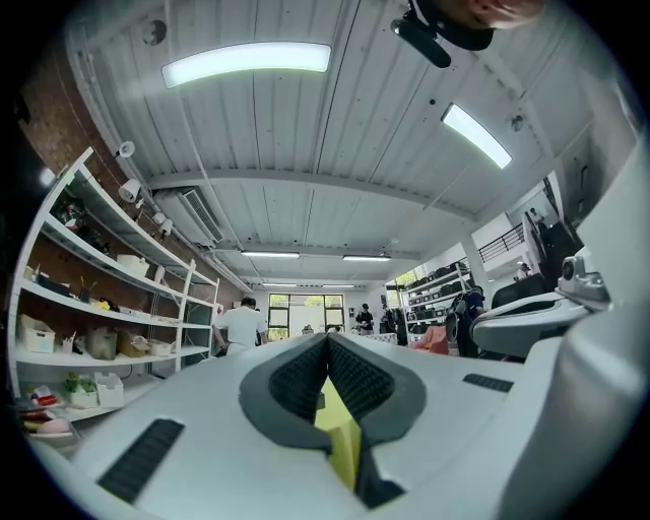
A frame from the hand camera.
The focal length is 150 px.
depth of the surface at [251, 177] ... 1.5 m
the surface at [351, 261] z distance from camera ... 4.2 m
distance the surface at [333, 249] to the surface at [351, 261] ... 0.9 m
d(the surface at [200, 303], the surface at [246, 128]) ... 2.6 m
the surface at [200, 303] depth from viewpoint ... 2.1 m
